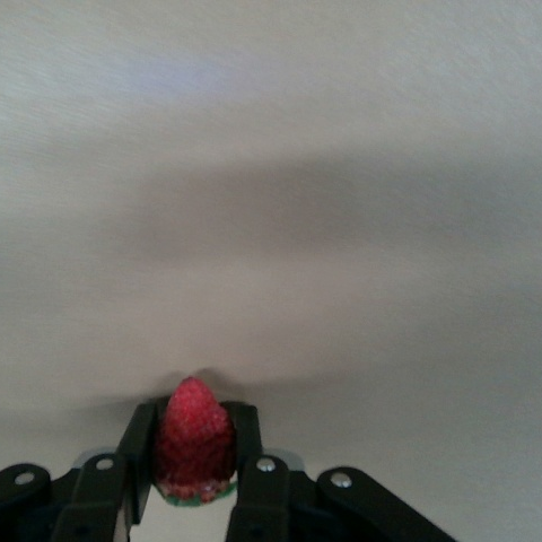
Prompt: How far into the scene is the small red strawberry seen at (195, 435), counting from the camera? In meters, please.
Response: 0.134 meters

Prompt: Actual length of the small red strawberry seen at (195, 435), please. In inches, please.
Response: 1.5 inches

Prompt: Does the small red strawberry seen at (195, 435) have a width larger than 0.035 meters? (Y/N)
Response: N

